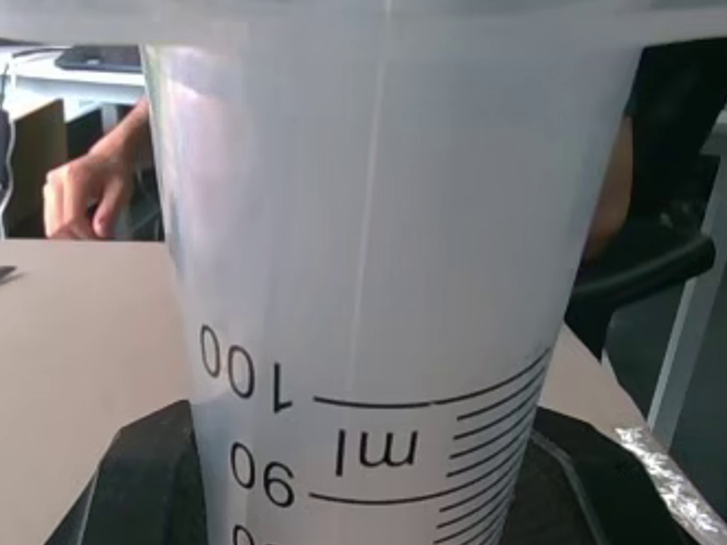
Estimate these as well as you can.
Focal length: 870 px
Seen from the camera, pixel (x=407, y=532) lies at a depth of 72 millimeters.
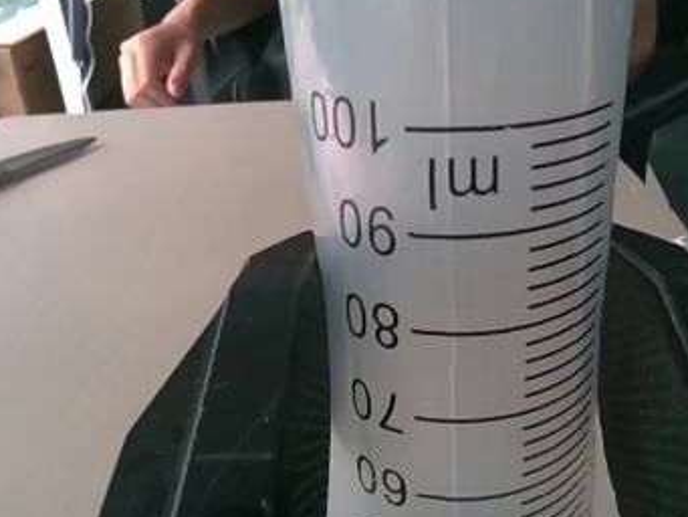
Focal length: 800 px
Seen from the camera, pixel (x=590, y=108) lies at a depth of 69 millimeters.
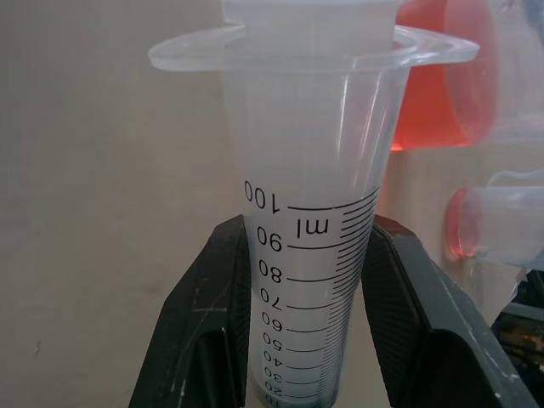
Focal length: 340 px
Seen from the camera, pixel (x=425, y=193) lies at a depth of 256 millimeters.
